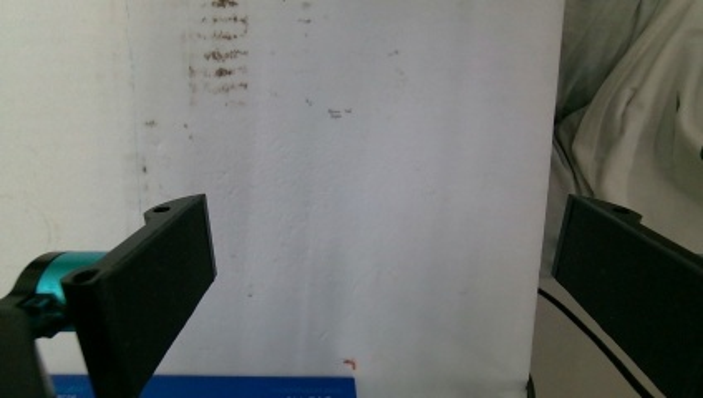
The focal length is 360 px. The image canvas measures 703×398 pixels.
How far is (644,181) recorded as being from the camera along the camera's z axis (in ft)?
1.176

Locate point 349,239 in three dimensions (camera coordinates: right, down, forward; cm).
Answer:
(-0.2, 3.0, 26.5)

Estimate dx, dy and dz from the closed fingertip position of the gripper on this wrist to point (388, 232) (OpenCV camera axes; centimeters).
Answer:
(1.8, 1.8, 15.3)

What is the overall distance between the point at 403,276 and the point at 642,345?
20.2 cm

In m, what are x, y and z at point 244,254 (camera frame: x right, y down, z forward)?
(-0.078, 0.040, 0.261)

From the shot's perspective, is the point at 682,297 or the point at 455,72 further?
the point at 455,72

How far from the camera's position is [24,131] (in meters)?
0.240

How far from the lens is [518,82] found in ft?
0.858

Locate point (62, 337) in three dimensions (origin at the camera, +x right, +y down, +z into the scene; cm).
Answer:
(-21.0, 10.0, 25.8)

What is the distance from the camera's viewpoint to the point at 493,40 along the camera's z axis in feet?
0.842

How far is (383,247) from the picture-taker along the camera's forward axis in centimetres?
26.8

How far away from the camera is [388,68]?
25.3cm

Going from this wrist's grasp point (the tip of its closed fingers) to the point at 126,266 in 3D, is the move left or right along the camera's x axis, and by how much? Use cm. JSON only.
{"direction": "left", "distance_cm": 5.0}

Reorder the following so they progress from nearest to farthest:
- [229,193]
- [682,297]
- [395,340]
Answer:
[682,297]
[229,193]
[395,340]

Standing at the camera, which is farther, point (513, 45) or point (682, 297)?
point (513, 45)

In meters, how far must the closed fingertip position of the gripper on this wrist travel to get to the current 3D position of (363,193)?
0.149

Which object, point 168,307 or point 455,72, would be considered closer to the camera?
point 168,307

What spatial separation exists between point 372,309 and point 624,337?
0.207 meters

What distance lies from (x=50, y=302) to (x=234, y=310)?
0.692ft

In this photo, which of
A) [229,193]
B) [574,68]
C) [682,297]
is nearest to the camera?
[682,297]

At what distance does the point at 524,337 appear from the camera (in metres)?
0.285

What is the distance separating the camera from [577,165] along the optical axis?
403 mm

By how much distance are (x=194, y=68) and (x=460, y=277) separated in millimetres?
243

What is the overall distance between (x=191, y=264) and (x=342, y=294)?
0.194m

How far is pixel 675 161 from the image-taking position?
0.342 m

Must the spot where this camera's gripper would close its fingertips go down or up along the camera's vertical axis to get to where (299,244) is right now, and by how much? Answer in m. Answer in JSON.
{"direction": "down", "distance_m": 0.026}

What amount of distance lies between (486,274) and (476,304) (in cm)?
2.5
